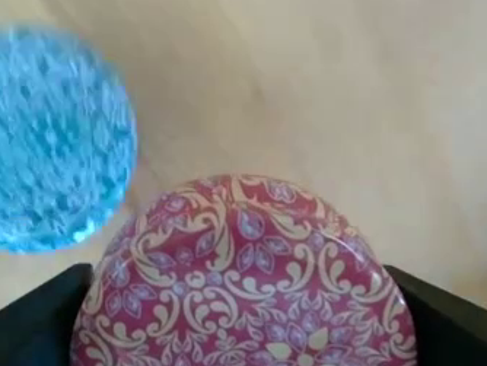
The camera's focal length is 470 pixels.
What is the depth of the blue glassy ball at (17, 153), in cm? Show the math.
True size ≈ 6.0 cm
Opposite edges: (17, 26), (17, 252)
Size in the image = 252 - 26 = 226 px
Distance = focal length · true size / size in the image = 470 · 6.0 / 226 = 12.5 cm
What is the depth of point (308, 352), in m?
0.080
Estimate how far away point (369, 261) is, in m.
0.078
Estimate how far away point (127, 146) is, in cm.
12.7
